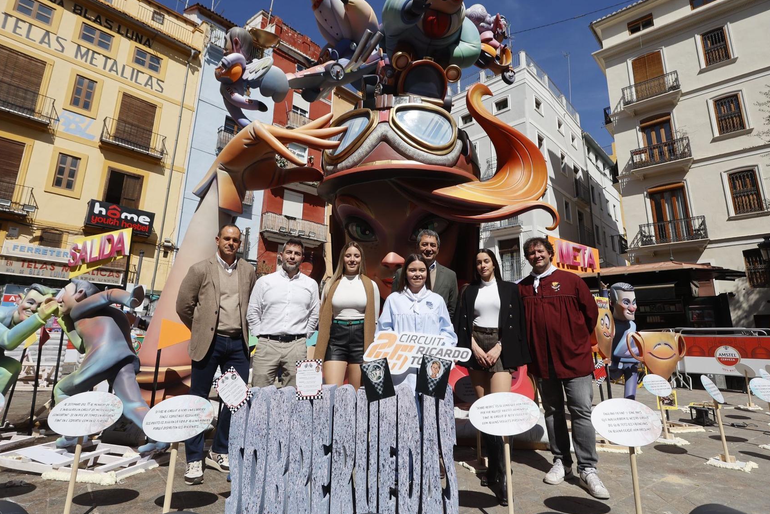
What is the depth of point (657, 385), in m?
4.49
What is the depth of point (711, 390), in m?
4.54
